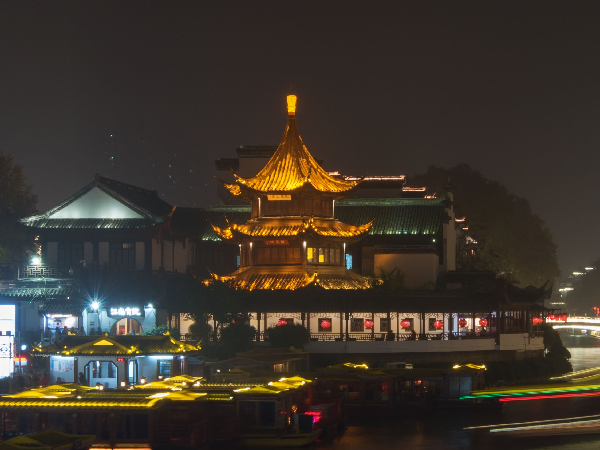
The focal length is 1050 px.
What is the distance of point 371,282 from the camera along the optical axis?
66793 mm

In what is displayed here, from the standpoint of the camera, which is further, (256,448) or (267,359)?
(267,359)

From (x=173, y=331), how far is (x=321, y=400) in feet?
75.6

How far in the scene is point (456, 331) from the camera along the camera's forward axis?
203ft

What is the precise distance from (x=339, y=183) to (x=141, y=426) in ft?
134

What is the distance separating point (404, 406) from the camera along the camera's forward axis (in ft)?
149

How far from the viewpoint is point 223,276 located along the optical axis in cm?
7248

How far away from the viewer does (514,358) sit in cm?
6022

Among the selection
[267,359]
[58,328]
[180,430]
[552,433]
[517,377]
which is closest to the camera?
[180,430]

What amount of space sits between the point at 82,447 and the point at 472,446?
16805 mm

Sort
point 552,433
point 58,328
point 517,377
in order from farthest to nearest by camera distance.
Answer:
point 58,328
point 517,377
point 552,433

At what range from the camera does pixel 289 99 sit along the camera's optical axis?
69.4 metres

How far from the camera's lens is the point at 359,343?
2324 inches

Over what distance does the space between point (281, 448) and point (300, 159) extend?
37532 millimetres

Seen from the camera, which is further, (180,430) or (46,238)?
(46,238)

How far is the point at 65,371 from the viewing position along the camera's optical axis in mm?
41223

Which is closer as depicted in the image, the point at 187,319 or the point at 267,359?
the point at 267,359

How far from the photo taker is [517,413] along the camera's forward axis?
43.7 metres

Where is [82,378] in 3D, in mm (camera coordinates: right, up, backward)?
(-8050, -5812, -40974)

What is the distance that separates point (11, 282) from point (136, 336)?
2617 cm

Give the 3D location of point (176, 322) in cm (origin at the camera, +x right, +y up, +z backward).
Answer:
(-706, -576, -6310)

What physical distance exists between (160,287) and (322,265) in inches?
436

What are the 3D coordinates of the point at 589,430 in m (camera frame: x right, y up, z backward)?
(10.23, -7.32, -36.03)
